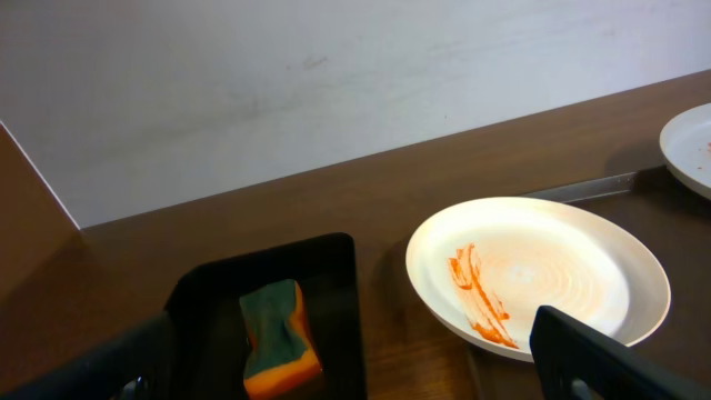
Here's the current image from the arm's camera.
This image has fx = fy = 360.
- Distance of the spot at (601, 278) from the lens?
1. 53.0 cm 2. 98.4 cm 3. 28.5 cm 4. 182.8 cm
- 3
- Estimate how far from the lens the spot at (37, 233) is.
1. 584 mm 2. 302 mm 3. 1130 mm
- 1
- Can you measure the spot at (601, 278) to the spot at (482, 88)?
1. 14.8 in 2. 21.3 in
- 1
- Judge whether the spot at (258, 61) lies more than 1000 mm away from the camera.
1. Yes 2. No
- 2
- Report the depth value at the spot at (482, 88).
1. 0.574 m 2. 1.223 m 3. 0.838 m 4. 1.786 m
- 1
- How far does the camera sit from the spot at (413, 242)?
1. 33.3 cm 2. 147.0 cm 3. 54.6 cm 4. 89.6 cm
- 1
